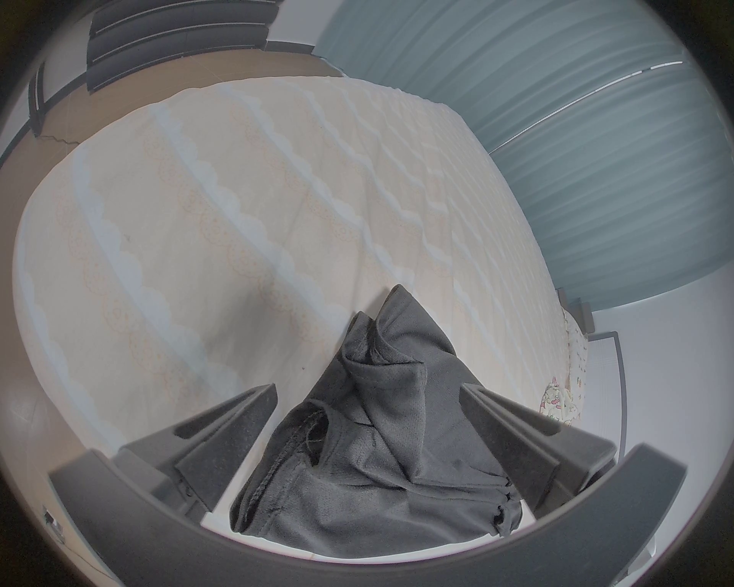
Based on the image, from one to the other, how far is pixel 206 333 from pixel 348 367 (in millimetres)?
89

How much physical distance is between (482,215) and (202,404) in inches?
20.77

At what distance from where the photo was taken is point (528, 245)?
0.722 meters

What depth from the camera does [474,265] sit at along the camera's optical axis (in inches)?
11.46

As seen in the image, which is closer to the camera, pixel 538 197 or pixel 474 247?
pixel 474 247

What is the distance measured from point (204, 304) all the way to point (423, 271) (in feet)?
0.640

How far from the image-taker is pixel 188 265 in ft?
0.303

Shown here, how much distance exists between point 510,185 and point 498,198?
35.17 inches

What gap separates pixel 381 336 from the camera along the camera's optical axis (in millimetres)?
131

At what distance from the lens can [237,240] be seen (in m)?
0.114

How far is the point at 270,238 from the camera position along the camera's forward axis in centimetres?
12.7

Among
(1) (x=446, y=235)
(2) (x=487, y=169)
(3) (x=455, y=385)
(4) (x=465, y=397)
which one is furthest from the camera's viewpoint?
(2) (x=487, y=169)

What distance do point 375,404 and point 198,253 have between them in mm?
150

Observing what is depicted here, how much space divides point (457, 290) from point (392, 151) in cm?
22.0

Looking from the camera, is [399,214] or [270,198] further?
[399,214]

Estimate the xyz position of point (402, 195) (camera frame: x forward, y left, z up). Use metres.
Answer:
(0.231, -0.045, 0.122)

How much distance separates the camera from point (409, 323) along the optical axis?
156mm

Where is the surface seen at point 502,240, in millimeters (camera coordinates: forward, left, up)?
(439, -350, 136)

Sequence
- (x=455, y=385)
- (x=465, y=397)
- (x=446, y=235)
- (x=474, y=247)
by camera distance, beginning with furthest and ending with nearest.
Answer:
(x=474, y=247)
(x=446, y=235)
(x=455, y=385)
(x=465, y=397)

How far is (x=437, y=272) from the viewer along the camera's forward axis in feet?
0.737

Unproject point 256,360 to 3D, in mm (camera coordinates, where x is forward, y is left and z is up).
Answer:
(104, 65, -39)

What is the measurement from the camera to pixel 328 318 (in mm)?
138

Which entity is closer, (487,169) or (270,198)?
(270,198)
